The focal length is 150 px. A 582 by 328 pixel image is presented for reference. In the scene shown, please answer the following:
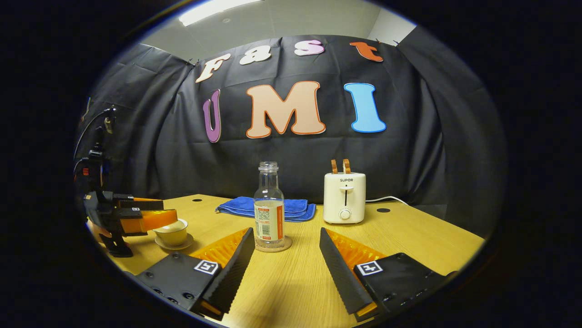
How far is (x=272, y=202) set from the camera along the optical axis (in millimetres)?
259

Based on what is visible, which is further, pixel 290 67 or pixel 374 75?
pixel 290 67

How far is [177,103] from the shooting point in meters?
0.787

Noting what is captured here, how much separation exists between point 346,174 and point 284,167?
32.9 cm

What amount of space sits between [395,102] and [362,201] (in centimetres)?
56.9

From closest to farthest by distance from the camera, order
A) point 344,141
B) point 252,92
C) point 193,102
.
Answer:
point 344,141 < point 252,92 < point 193,102

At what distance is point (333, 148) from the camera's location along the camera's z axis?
1.947 ft

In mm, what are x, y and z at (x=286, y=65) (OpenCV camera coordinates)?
(-26, -638, 610)

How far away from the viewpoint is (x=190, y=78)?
0.800 meters

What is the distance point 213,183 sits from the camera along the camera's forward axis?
0.756m

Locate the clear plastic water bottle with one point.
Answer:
(269, 206)

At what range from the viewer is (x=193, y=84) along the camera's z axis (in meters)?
0.788

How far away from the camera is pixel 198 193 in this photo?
793 mm

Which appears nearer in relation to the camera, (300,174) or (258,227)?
(258,227)

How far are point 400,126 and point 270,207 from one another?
0.663 meters

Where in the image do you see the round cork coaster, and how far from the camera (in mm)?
(273, 246), 256 mm

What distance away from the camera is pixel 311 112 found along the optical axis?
60.0cm

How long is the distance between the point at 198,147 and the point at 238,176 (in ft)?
1.201

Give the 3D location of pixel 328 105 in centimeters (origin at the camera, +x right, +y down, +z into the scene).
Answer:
(16.7, -32.2, 58.1)
